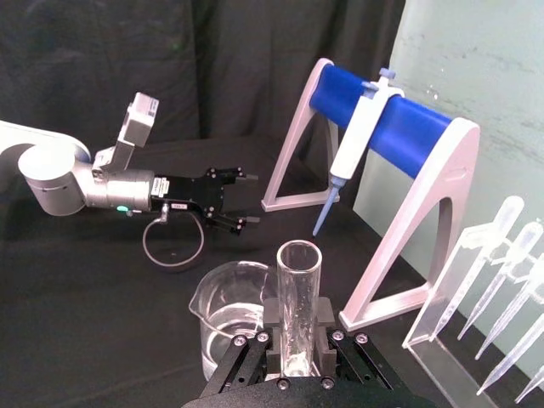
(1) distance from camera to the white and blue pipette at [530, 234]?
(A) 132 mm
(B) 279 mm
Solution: (B)
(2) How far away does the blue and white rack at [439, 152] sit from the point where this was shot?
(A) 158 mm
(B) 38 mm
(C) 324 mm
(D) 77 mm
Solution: (C)
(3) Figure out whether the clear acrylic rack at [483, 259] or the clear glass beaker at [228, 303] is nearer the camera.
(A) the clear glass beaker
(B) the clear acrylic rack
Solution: (B)
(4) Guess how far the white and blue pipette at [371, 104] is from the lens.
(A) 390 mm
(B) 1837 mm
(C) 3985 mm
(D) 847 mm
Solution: (A)
